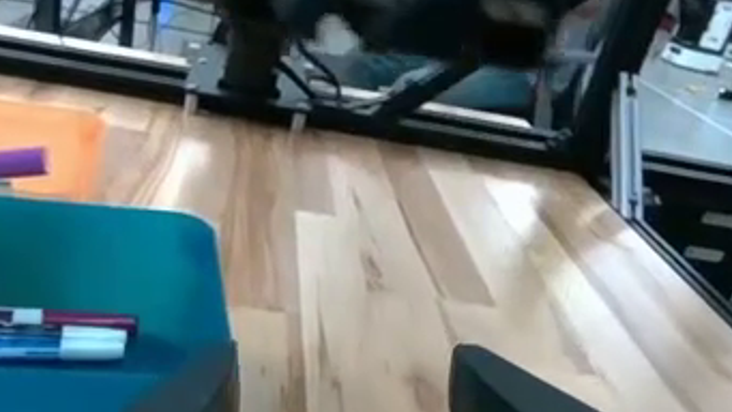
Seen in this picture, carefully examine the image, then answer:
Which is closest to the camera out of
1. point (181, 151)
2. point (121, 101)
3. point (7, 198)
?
point (7, 198)

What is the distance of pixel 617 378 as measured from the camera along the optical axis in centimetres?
42.2

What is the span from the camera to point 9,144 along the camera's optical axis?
425 millimetres

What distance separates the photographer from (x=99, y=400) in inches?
8.89

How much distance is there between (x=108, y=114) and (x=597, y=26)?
1.609ft

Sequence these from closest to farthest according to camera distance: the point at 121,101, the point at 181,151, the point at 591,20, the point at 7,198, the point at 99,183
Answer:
the point at 7,198
the point at 99,183
the point at 181,151
the point at 121,101
the point at 591,20

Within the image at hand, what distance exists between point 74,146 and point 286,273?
15.7 cm

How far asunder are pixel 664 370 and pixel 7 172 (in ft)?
1.40

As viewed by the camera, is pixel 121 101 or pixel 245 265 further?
pixel 121 101

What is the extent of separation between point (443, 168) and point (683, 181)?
0.29 metres

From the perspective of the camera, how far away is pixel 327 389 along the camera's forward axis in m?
0.35

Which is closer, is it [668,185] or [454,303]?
[454,303]

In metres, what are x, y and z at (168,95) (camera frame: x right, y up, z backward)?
(-0.203, 0.113, -0.704)

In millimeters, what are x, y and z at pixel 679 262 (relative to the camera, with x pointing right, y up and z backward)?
(265, -50, -620)

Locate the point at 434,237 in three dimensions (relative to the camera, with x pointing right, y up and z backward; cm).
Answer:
(5.2, -2.5, -54.8)

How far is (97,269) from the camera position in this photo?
33.3 centimetres

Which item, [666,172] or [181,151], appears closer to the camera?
[181,151]

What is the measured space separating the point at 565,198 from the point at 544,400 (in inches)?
25.34

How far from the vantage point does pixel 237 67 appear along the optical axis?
2.329 feet

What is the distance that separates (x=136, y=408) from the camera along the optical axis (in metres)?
0.07

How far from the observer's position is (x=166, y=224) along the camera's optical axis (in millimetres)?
332

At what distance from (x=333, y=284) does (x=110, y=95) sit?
0.37m

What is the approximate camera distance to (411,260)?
502 mm
